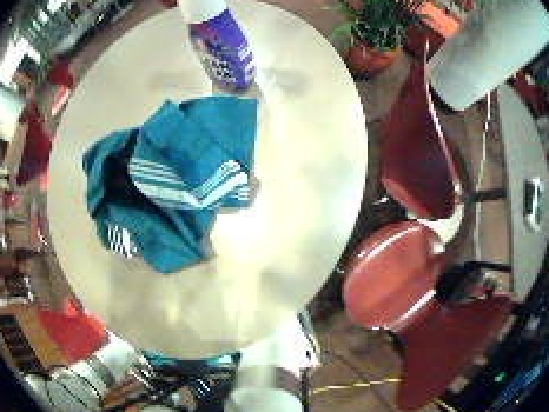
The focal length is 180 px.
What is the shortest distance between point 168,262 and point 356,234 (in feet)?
3.440

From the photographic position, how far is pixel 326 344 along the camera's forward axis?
0.983 m

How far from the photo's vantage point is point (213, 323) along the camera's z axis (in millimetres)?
254

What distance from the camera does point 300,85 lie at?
0.877 ft

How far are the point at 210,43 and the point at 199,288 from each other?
0.352 metres

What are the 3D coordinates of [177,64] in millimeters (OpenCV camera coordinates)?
(-220, -307, 287)

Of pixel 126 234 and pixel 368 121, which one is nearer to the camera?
pixel 126 234

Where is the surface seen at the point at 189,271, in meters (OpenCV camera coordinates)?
(-0.136, 0.108, 0.262)

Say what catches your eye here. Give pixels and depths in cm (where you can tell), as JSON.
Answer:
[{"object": "teal cloth", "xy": [168, 182], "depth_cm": 19.1}, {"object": "round white table", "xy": [305, 130], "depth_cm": 26.3}, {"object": "round seat", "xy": [387, 271], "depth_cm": 59.5}, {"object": "potted plant", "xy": [378, 15]}, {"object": "white spray bottle", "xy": [220, 38], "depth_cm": 15.3}]

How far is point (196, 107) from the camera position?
10.47 inches

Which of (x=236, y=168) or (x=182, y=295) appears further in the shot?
(x=182, y=295)

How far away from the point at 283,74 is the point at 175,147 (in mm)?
230

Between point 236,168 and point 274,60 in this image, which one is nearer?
point 236,168

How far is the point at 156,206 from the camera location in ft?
0.769

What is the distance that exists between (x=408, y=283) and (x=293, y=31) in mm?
934

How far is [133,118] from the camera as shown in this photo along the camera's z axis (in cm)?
28.6

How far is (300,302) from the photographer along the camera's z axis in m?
0.250

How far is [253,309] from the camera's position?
253 mm
